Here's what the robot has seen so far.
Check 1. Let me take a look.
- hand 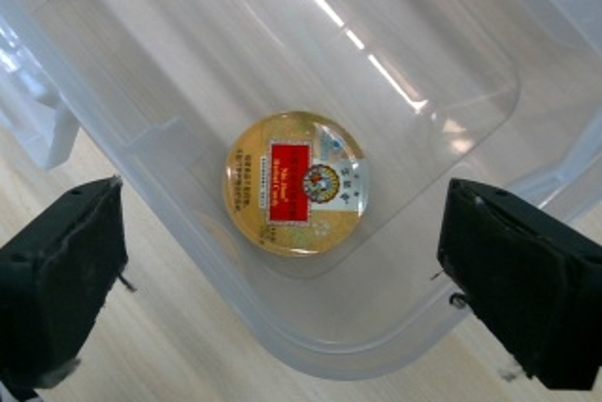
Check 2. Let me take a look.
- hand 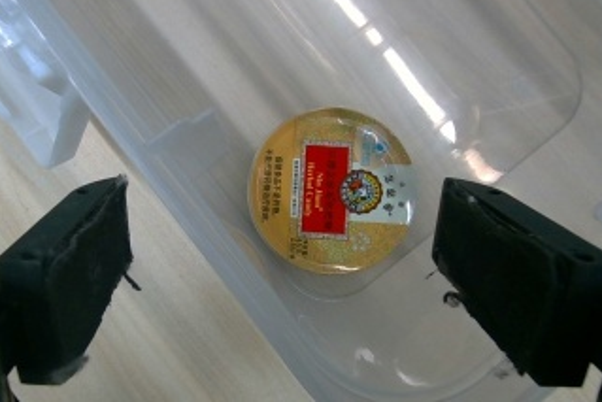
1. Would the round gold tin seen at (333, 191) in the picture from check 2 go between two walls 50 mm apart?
no
